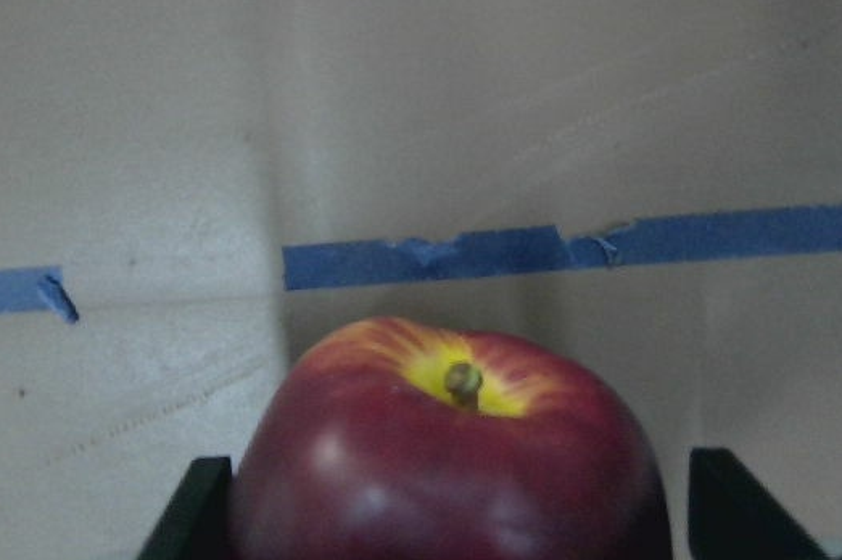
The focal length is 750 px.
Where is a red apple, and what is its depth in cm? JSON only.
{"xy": [421, 452], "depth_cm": 11.8}
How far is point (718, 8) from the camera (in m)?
0.149
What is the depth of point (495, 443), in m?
0.120
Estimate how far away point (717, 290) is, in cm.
15.6
